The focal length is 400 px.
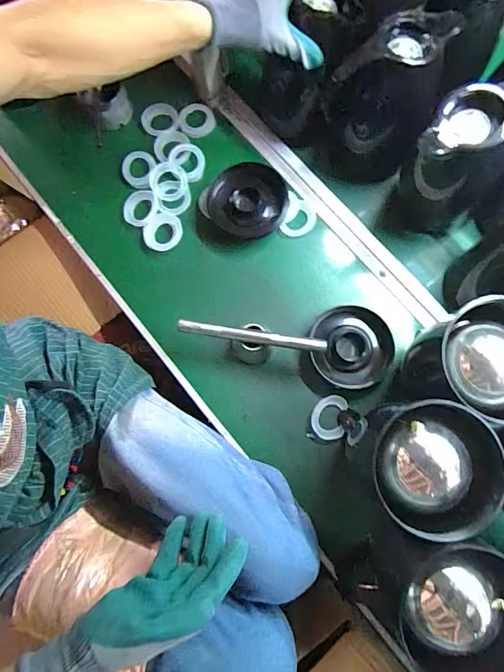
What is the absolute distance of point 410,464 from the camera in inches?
16.56

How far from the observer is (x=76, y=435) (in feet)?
1.561

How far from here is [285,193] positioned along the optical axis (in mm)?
599

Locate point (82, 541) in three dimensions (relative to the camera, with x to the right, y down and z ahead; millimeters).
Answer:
(-207, 250, 484)

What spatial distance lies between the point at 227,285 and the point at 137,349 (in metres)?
0.190

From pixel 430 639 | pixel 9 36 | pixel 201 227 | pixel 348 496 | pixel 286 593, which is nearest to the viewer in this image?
pixel 9 36

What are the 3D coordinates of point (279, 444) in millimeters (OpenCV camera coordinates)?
(40, 157, 572)

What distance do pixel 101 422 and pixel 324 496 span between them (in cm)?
31.6

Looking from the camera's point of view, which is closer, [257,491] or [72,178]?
[257,491]

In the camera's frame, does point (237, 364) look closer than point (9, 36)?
No

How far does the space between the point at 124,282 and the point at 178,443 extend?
28.8cm

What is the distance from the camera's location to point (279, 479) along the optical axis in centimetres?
50.3

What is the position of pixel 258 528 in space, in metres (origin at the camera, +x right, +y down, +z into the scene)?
(0.007, 0.207, 0.427)

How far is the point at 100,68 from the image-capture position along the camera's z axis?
393mm

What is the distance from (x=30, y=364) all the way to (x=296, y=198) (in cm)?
44.8

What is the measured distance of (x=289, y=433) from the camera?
22.53 inches

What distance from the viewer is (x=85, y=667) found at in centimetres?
31.2

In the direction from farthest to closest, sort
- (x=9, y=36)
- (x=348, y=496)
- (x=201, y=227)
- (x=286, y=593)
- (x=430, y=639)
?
(x=201, y=227) → (x=348, y=496) → (x=286, y=593) → (x=430, y=639) → (x=9, y=36)

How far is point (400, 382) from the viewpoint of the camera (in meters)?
0.552

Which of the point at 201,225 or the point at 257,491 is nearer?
the point at 257,491

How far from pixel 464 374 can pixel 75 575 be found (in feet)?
1.613

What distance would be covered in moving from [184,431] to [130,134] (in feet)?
1.666

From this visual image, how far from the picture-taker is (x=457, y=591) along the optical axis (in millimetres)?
389
